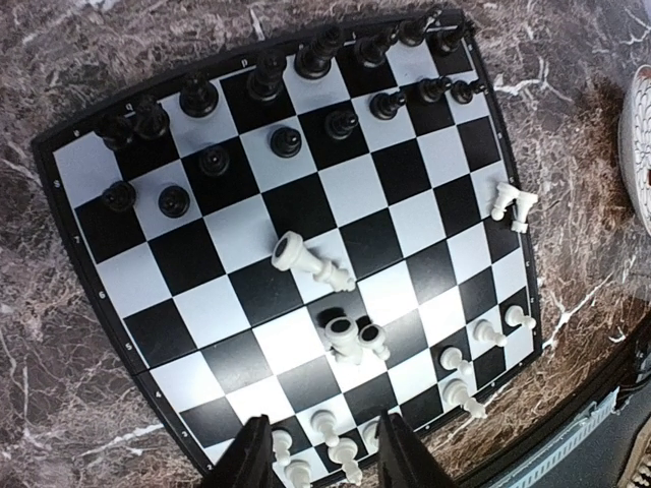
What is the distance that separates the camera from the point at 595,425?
33.9 cm

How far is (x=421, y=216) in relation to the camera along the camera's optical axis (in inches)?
7.78

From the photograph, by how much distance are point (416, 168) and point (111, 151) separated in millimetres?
166

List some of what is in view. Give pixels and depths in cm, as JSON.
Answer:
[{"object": "board", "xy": [346, 187], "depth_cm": 18.4}]

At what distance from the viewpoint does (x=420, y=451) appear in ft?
0.224

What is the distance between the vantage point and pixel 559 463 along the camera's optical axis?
1.069ft

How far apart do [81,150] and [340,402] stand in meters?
0.206

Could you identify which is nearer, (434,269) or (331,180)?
(331,180)

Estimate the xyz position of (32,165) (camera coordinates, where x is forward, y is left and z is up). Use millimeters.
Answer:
(152, 165, 47)

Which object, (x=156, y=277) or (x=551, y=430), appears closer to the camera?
(x=156, y=277)

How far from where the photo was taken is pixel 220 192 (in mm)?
168

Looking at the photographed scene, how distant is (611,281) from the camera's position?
11.62 inches

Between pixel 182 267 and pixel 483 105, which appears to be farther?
pixel 483 105

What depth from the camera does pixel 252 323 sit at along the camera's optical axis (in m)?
0.181

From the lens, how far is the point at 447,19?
186 millimetres

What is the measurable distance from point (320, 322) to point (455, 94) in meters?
0.159

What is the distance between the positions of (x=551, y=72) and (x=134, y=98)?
322mm

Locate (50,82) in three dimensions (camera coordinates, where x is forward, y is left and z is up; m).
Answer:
(0.147, 0.155, 0.095)
